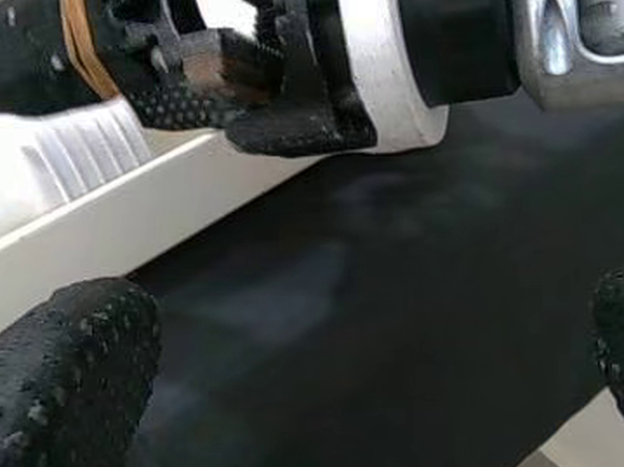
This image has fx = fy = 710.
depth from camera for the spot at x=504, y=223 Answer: ~23.6cm.
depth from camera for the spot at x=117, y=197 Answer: ~19.5cm.
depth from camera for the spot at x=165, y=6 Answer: ~13.6cm.
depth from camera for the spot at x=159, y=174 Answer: ~20.3cm.
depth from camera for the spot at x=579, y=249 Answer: ~24.7cm.
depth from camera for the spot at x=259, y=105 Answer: ~14.5cm.
